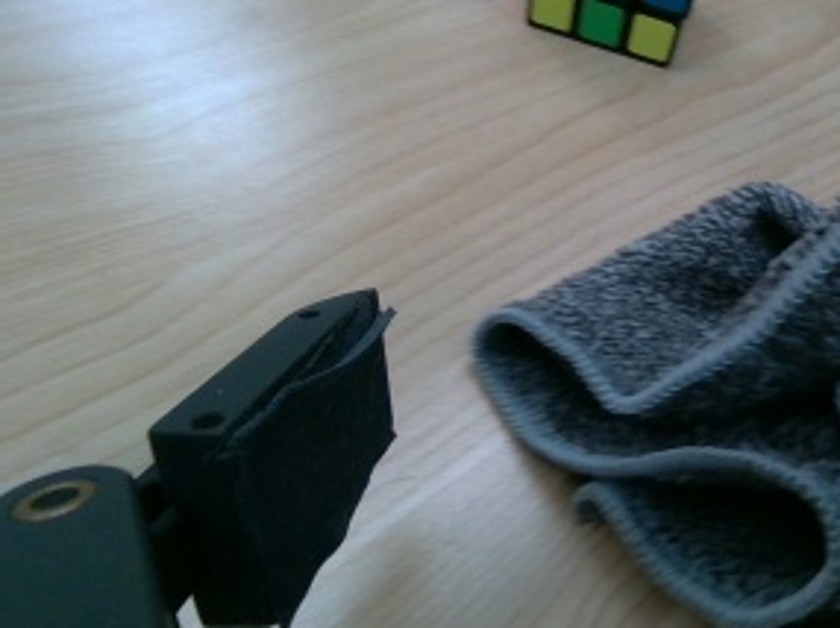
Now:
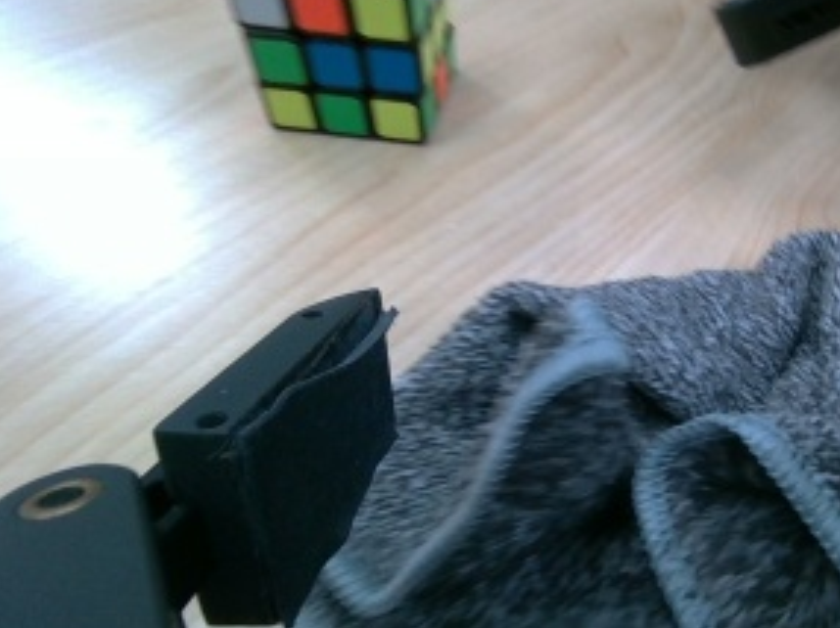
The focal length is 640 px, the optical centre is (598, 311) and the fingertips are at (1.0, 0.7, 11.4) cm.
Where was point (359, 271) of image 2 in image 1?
[613, 170]
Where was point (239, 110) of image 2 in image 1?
[494, 1]
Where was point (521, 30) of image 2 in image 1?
out of view
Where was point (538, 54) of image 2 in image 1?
[769, 7]
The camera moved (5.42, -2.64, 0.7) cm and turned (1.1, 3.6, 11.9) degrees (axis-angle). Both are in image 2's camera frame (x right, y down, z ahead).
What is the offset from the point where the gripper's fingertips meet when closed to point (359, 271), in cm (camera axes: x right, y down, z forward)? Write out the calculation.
Match in image 1: (613, 170)
Lens distortion: small
Without the rotation = (613, 170) rotated by (-1.1, -3.6, -11.9) degrees = (545, 187)
Shift in x = 545 - 359 = 186 px
Pixels from centre = 545 - 598 = -53 px
Depth = (focal length × move right - pixels from centre × move ahead) / shift = (640 × 5.42 - (-53) × 0.7) / 186 = (3468.8 - (-37.1)) / 186 = 3505.9 / 186 = 18.8 cm
Right of the camera = (x - centre x) × depth / focal length = (359 - 598) × 18.8 / 640 = -7.0 cm
Down from the camera = (y - centre y) × depth / focal length = (271 - 311) × 18.8 / 640 = -1.2 cm
From the fingertips = (right, down, depth) - fingertips = (-7.0, -1.2, 18.8) - (1.0, 0.7, 11.4) = (-8.0, -1.9, 7.4) cm
Would the fingertips close on that exact spot? no
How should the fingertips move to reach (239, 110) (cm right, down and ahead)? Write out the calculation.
Match in image 1: (494, 1)
Lens distortion: small
Without the rotation = (494, 1) rotated by (-1.1, -3.6, -11.9) degrees = (392, 44)
Shift in x = 392 - 239 = 153 px
Pixels from centre = 392 - 598 = -206 px
Depth = (focal length × move right - pixels from centre × move ahead) / shift = (640 × 5.42 - (-206) × 0.7) / 153 = (3468.8 - (-144.2)) / 153 = 3613 / 153 = 23.6 cm
Right of the camera ≈ -13.4 cm
Down from the camera ≈ -7.5 cm
From the fingertips = (right, down, depth) - fingertips = (-13.4, -7.5, 23.6) - (1.0, 0.7, 11.4) = (-14.4, -8.2, 12.2) cm
Would the fingertips close on that exact spot? no
